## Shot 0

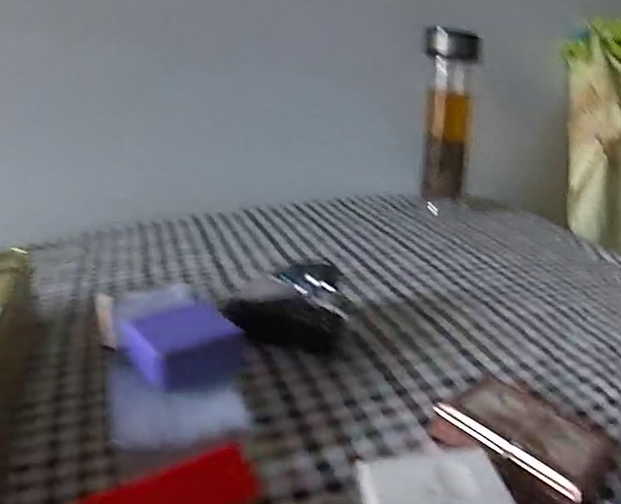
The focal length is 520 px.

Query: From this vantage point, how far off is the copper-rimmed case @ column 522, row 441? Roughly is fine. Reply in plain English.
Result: Roughly 0.18 metres.
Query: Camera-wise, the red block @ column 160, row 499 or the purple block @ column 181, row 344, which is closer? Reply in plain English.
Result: The red block is nearer the lens.
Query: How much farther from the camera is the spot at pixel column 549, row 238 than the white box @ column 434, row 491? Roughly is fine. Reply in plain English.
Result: The spot at pixel column 549, row 238 is 0.38 metres farther back.
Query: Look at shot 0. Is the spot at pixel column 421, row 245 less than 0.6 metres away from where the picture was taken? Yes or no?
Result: yes
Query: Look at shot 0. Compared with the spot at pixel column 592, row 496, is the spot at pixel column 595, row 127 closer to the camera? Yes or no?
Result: no
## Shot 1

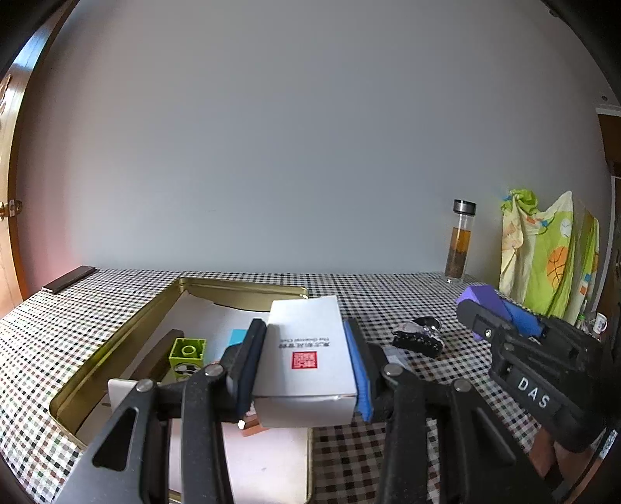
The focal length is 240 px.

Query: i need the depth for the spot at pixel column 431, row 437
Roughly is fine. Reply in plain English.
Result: The camera is 0.14 metres from the spot at pixel column 431, row 437.
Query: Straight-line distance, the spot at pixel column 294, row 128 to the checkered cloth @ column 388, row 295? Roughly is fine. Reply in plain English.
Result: About 0.40 metres.
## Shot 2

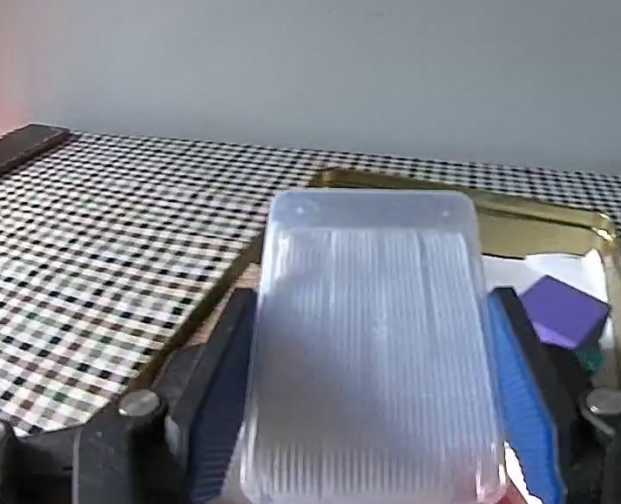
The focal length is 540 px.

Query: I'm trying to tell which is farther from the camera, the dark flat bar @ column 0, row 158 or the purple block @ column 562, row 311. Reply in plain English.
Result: The dark flat bar, I'd say.
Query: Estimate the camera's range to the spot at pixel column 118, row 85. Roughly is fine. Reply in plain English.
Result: Maybe 0.55 metres.
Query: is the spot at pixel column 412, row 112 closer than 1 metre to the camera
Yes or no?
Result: yes
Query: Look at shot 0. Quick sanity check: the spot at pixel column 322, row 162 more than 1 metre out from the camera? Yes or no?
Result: no
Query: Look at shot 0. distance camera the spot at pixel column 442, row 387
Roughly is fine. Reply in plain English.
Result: Estimated at 0.24 metres.
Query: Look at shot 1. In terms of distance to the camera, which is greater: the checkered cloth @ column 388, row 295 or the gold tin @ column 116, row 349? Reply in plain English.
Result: Looks like the checkered cloth.
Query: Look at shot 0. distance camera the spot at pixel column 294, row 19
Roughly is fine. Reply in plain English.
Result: It's roughly 0.52 metres from the lens.
